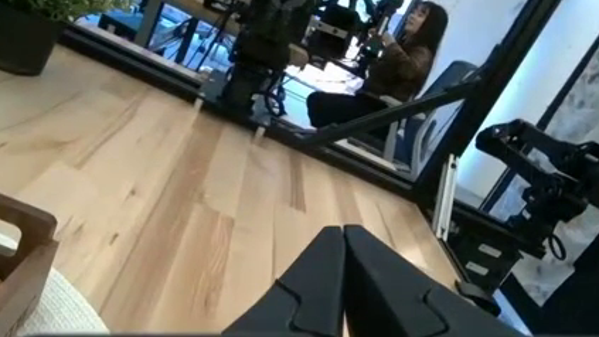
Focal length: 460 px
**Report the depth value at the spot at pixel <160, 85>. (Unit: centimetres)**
69.2

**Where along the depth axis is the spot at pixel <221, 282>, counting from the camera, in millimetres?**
372

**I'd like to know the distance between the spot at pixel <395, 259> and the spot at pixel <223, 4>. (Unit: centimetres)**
53.4

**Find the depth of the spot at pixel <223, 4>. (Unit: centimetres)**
56.0

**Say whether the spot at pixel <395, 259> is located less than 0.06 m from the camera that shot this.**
No.

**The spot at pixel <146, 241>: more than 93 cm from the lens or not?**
No.

